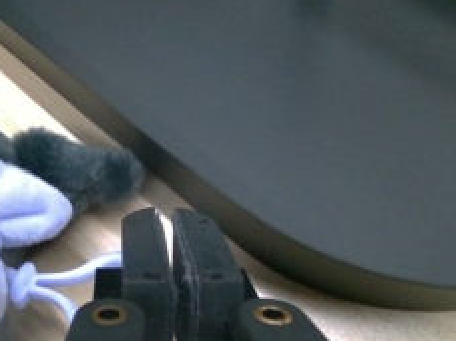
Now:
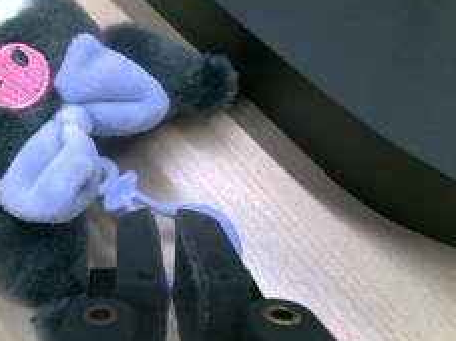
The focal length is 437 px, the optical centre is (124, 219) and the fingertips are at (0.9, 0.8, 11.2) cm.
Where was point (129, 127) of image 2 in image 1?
[36, 236]
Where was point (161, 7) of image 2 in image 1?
[75, 101]
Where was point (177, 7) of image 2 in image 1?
[85, 104]
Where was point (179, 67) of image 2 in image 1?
[83, 167]
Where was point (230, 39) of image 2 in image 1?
[130, 134]
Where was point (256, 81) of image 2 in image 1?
[163, 162]
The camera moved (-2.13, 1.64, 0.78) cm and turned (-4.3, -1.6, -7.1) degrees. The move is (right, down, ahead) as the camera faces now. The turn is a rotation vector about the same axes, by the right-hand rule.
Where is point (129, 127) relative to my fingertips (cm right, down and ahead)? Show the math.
In image 1: (36, 236)
Lens distortion: small
With the camera's turn undone = (36, 236) rotated by (4.3, 1.6, 7.1) degrees = (49, 193)
Shift in x = 49 - 129 = -80 px
Pixels from centre = 49 - 124 = -75 px
Depth = (focal length * move right - pixels from centre * move ahead) / shift = (437 * (-2.13) - (-75) * 0.78) / (-80) = (-930.81 - (-58.5)) / (-80) = -872.31 / (-80) = 10.9 cm
Right of the camera = (x - centre x) * depth / focal length = (129 - 124) * 10.9 / 437 = 0.1 cm
Down from the camera = (y - centre y) * depth / focal length = (127 - 219) * 10.9 / 437 = -2.3 cm
Offset = (right, down, depth) - fingertips = (0.1, -2.3, 10.9) - (0.9, 0.8, 11.2) = (-0.8, -3.1, -0.3) cm
Would closing now pinch that exact spot? no
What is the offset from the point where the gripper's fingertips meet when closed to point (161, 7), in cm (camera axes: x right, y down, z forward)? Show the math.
In image 1: (75, 101)
Lens distortion: small
With the camera's turn undone = (75, 101) rotated by (4.3, 1.6, 7.1) degrees = (104, 61)
Shift in x = 104 - 161 = -57 px
Pixels from centre = 104 - 124 = -20 px
Depth = (focal length * move right - pixels from centre * move ahead) / shift = (437 * (-2.13) - (-20) * 0.78) / (-57) = (-930.81 - (-15.6)) / (-57) = -915.21 / (-57) = 16.1 cm
Right of the camera = (x - centre x) * depth / focal length = (161 - 124) * 16.1 / 437 = 1.4 cm
Down from the camera = (y - centre y) * depth / focal length = (7 - 219) * 16.1 / 437 = -7.8 cm
Offset = (right, down, depth) - fingertips = (1.4, -7.8, 16.1) - (0.9, 0.8, 11.2) = (0.5, -8.6, 4.9) cm
Would closing now pinch that exact spot? no
